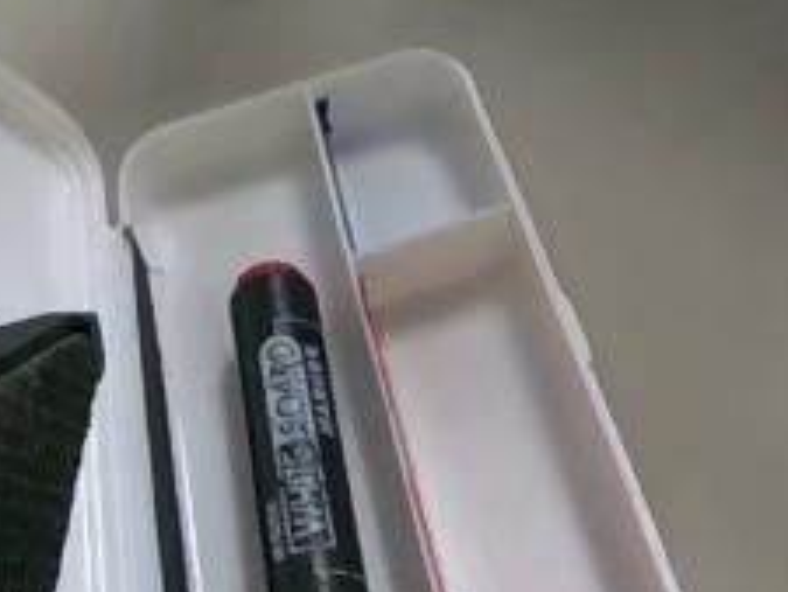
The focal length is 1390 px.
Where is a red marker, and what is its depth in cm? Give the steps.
Position in the image: (309, 548)
Endpoints: (266, 573), (363, 560)
Size in pixels = √((363 - 266)² + (573 - 560)²) = 98 px
True size ≈ 1.6 cm
Depth = focal length × true size / size in pixels = 1390 × 1.6 / 98 = 22.7 cm
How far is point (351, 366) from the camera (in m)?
0.272
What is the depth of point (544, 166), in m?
0.305
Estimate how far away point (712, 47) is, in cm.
32.3
